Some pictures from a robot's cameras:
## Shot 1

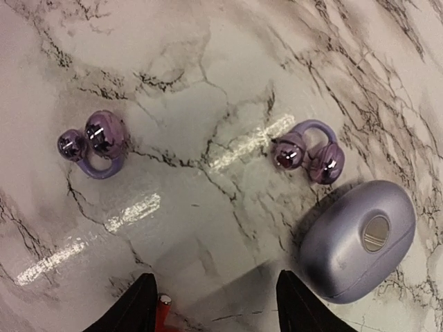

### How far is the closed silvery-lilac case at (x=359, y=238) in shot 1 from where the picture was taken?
8.0 cm

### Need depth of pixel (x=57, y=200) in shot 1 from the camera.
9.1 cm

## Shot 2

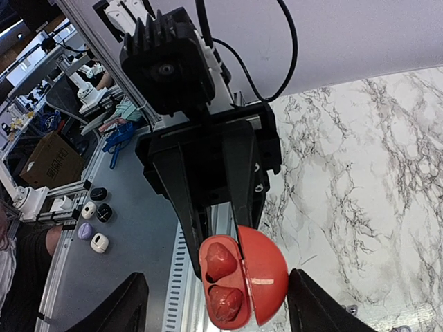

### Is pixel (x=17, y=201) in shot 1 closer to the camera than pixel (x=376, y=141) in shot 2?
Yes

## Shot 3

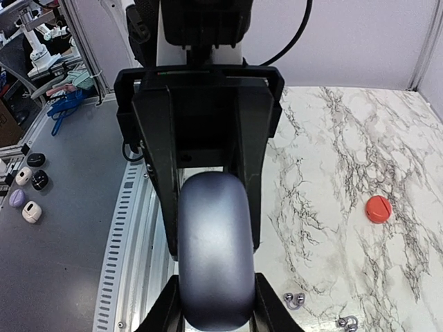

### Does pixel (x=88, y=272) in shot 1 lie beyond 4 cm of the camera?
Yes

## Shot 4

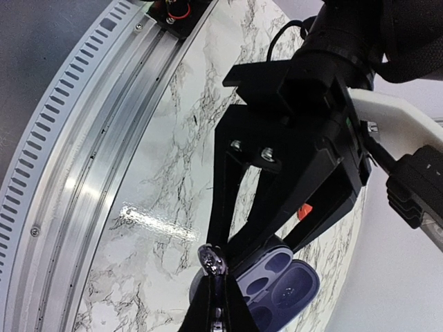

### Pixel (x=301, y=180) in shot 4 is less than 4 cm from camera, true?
No

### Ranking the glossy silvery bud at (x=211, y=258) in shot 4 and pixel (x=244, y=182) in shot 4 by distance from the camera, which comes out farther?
Pixel (x=244, y=182) in shot 4

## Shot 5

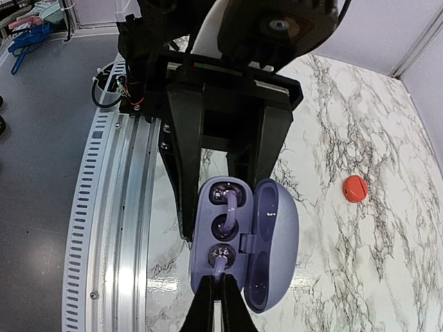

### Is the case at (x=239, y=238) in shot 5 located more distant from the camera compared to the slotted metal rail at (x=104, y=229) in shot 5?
No

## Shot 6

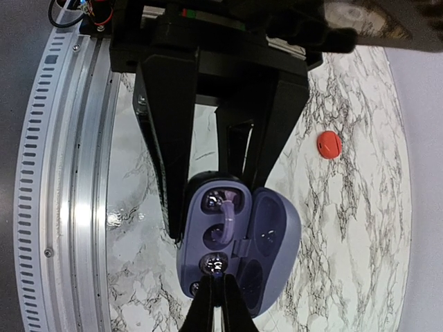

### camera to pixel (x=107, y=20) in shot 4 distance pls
24.1 cm

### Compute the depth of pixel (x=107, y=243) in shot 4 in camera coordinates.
24.7 cm

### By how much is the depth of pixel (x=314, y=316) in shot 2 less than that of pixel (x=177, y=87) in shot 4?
23.4 cm

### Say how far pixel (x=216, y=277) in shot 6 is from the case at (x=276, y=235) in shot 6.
3.2 cm

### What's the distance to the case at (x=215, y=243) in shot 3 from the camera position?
7.5 cm

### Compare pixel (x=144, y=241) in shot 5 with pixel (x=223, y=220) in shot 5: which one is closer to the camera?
Pixel (x=223, y=220) in shot 5

